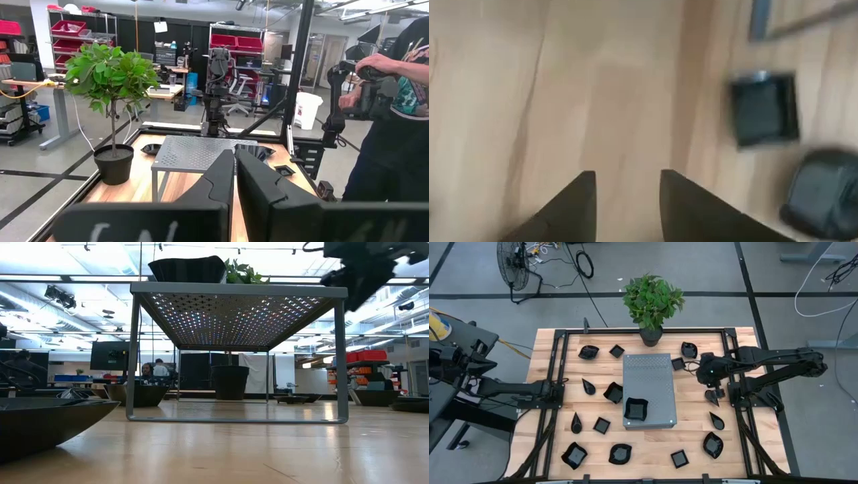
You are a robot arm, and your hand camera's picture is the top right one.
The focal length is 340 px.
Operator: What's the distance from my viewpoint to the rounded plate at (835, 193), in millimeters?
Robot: 291
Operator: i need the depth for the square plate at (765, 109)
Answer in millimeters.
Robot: 299
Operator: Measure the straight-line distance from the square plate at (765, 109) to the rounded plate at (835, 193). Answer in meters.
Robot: 0.092
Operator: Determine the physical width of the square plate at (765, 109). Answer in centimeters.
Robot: 5.8
